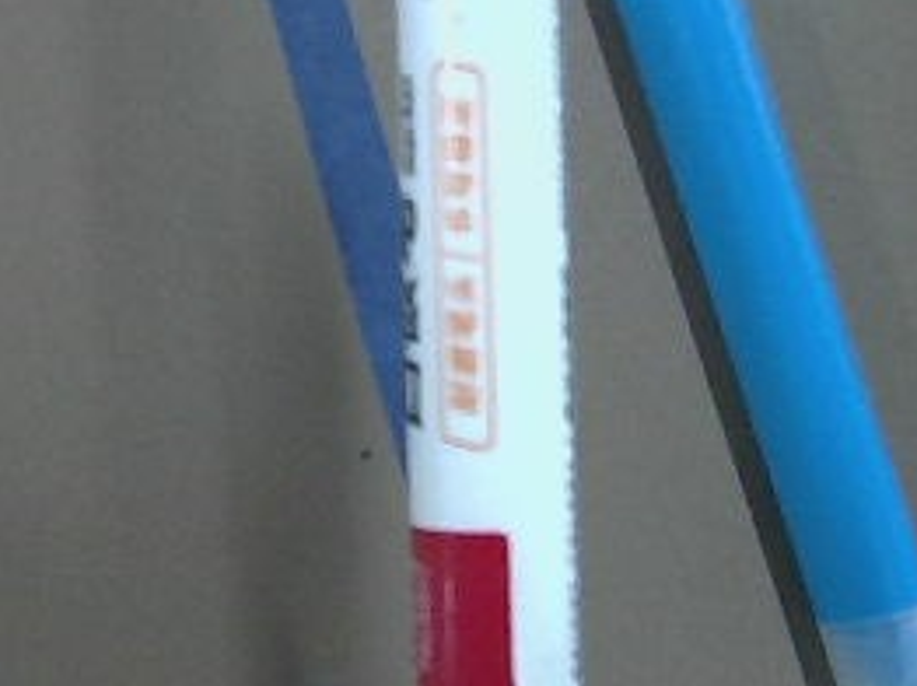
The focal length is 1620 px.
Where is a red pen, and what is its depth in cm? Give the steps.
Position in the image: (477, 453)
Edge pixels: (412, 362), (569, 357)
Size in pixels = √((569 - 412)² + (362 - 357)²) = 157 px
Real size ≈ 1.3 cm
Distance from the camera = focal length × real size / size in pixels = 1620 × 1.3 / 157 = 13.4 cm
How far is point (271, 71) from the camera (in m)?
0.22
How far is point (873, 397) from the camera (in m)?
0.22
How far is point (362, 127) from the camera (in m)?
0.22
